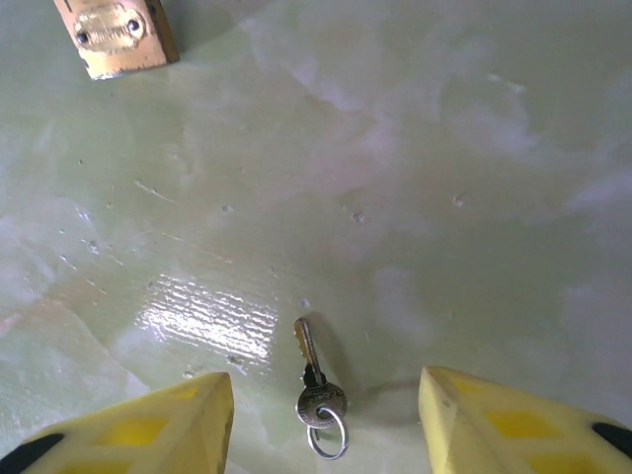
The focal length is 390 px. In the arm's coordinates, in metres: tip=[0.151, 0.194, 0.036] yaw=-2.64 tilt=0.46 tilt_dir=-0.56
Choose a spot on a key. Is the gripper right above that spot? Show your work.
Key: at (316, 379)
Spot straight below the gripper: (345, 351)
Gap right in the image ≈ -0.009 m
Gap up in the image ≈ -0.009 m
Image right, in the arm's axes = (cos(yaw), sin(yaw)) = (cos(-2.64), sin(-2.64)) = (-0.877, -0.481)
Image up, in the arm's axes = (-sin(yaw), cos(yaw)) = (0.481, -0.877)
Move = gap right * image right + gap up * image up = -0.009 * (-0.877, -0.481) + (-0.009) * (0.481, -0.877) = (0.004, 0.012) m
Target = tip + move = (0.151, 0.194) + (0.004, 0.012) = (0.155, 0.206) m
Length of the move = sqrt(0.004^2 + 0.012^2) = 0.013 m
Lined up (within 0.02 m)? 0.013 < 0.02, so yes
